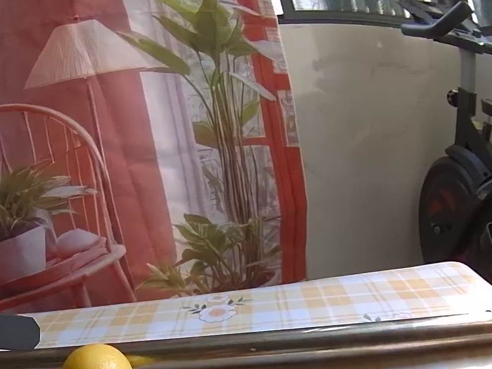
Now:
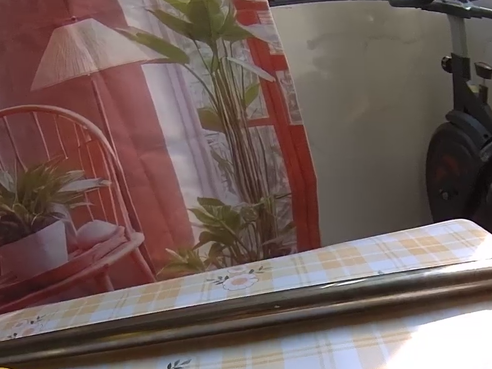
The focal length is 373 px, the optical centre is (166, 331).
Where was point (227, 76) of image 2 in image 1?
[227, 91]
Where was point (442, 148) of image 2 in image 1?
[438, 182]
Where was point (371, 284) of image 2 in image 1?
[356, 332]
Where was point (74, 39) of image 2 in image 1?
[74, 40]
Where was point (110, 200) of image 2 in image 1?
[94, 210]
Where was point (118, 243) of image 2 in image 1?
[99, 254]
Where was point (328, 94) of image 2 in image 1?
[328, 117]
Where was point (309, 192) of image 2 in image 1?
[299, 217]
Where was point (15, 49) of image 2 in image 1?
[13, 44]
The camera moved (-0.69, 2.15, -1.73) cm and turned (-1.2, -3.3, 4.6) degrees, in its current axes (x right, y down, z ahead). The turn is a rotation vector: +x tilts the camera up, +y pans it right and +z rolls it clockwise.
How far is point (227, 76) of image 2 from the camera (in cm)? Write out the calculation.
In image 1: (227, 91)
Lens distortion: too large to triangulate
Depth ≈ 67.1 cm
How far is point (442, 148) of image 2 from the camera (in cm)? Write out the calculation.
In image 1: (438, 182)
Lens distortion: too large to triangulate
Depth ≈ 79.7 cm
